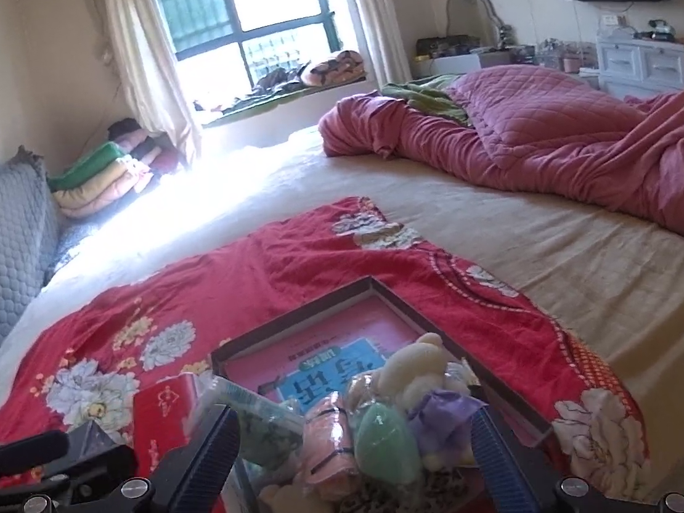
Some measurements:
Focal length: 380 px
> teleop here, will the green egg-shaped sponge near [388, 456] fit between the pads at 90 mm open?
yes
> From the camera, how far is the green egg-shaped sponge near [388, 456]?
22.4 cm
